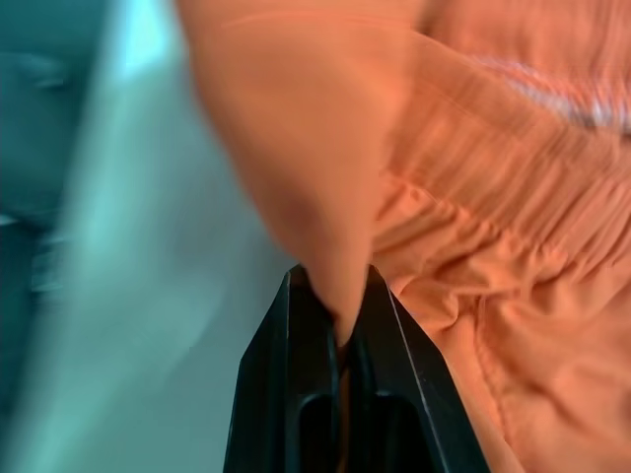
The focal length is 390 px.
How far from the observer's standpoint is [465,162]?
0.322 feet

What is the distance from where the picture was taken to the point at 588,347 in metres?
0.105

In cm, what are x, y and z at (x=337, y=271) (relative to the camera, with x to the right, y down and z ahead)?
(0.5, 0.6, 7.0)

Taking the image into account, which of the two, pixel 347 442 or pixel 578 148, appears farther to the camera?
pixel 578 148

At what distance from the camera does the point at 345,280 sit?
0.070m

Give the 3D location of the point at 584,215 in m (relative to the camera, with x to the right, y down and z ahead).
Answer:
(0.077, -0.006, 0.108)

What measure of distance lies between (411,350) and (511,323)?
5.4 cm

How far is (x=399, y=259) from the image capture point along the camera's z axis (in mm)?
98

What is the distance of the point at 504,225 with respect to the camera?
10.4 centimetres

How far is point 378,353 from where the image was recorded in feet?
0.204

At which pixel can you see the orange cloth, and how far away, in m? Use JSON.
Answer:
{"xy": [463, 216], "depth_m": 0.101}

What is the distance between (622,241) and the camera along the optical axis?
11.1 cm

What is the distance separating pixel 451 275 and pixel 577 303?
0.131 feet

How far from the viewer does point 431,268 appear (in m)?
0.100

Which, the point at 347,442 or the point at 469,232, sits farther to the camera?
the point at 469,232

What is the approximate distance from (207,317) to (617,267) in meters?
0.119

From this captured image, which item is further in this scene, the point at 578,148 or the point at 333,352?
the point at 578,148
